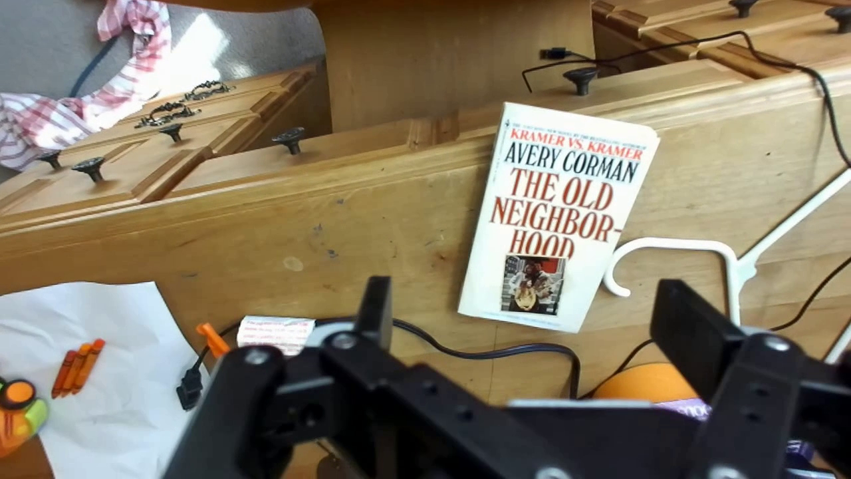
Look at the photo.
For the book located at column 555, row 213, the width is 11 cm.
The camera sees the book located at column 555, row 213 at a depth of 36 cm.
